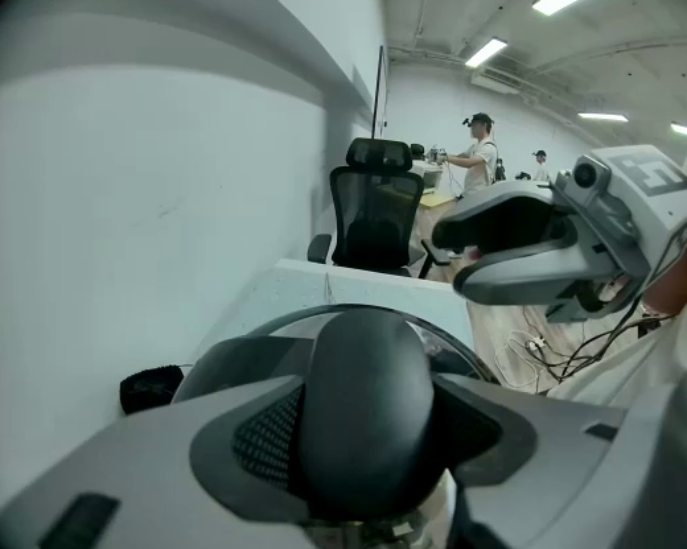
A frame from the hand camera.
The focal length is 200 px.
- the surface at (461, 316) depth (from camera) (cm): 50.2
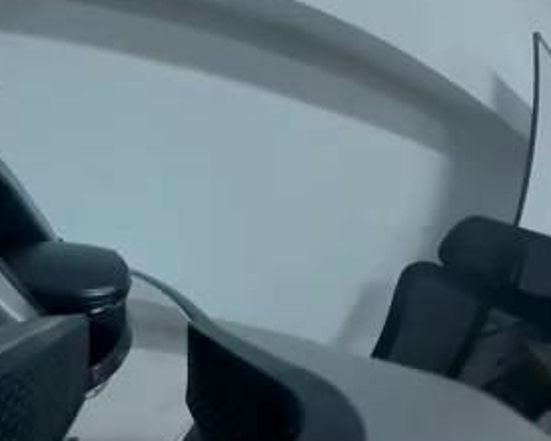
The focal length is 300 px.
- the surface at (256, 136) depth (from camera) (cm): 71.6
